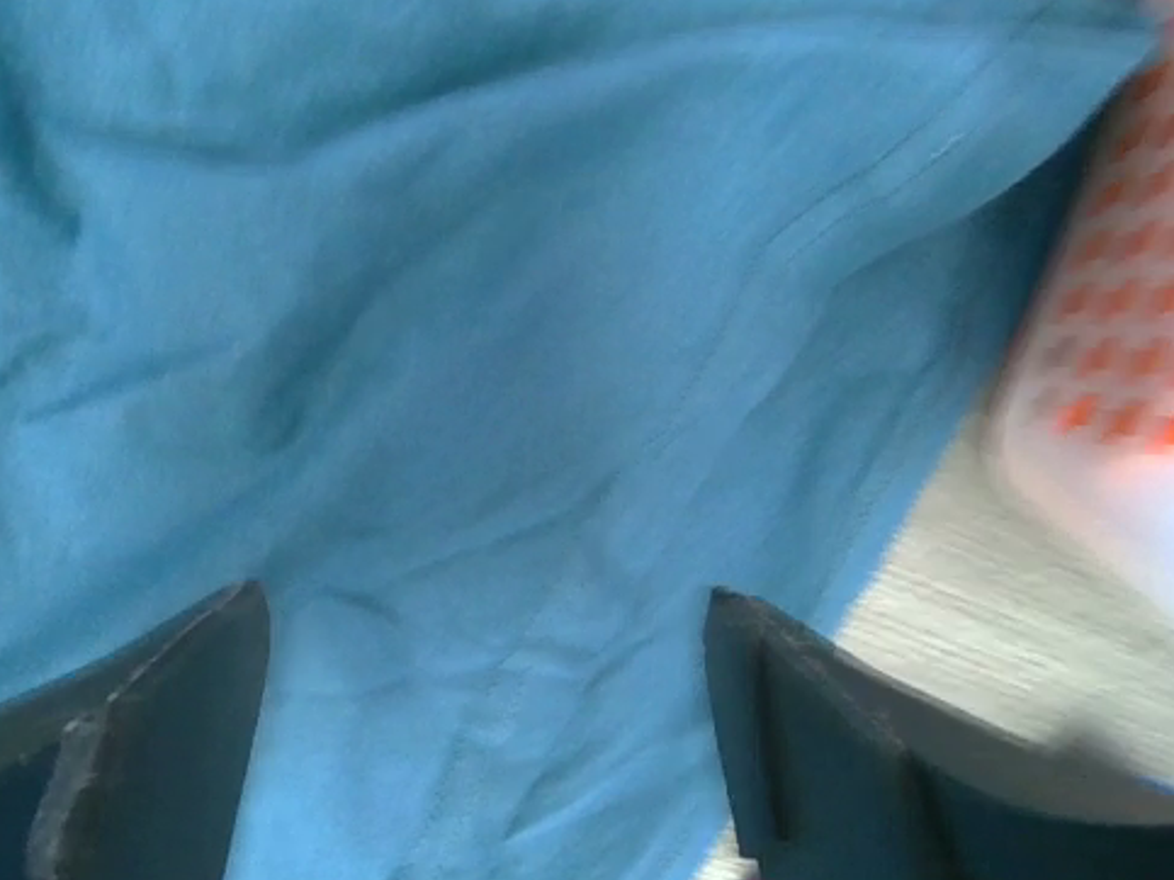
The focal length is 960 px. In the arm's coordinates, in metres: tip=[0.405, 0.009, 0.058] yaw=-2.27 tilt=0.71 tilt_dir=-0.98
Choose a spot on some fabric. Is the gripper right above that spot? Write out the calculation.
Fabric: at (499, 285)
Spot straight below the gripper: (447, 557)
Offset right in the picture ~ 0.009 m
Offset up in the picture ~ 0.051 m
Picture right, in the arm's axes = (cos(yaw), sin(yaw)) = (cos(-2.27), sin(-2.27)) = (-0.644, -0.765)
Picture up, in the arm's axes = (-sin(yaw), cos(yaw)) = (0.765, -0.644)
Move = offset right * picture right + offset up * picture up = 0.009 * (-0.644, -0.765) + 0.051 * (0.765, -0.644) = (0.033, -0.040) m
New position = tip + move = (0.405, 0.009) + (0.033, -0.040) = (0.438, -0.031) m
Distance to move = sqrt(0.033**2 + (-0.040)**2) = 0.052 m
Lined up (within 0.02 m)? 0.052 >= 0.02, so no
